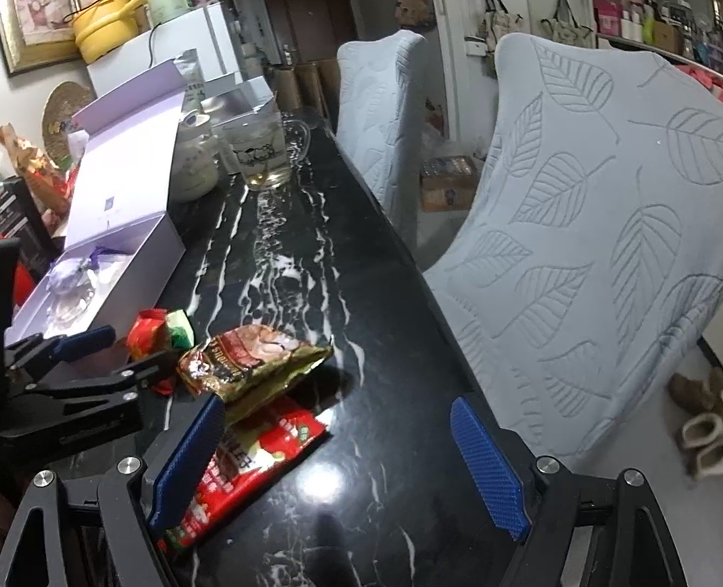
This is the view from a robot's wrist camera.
Any idea how far pixel x=118, y=232 is from pixel x=84, y=443? Measure in millimeters.
=> 340 millimeters.
Estimate depth: pixel x=84, y=443. Measure in millimeters.
=> 101 millimeters.
Which of these two is further from the camera: pixel x=569, y=282, pixel x=188, y=122?
=> Pixel x=188, y=122.
Is the distance from the camera to pixel x=118, y=232 greater than the distance to pixel x=196, y=378? (yes/no)
=> Yes.
Range to pixel x=343, y=187? Measure in millimeters.
=> 427 millimeters.
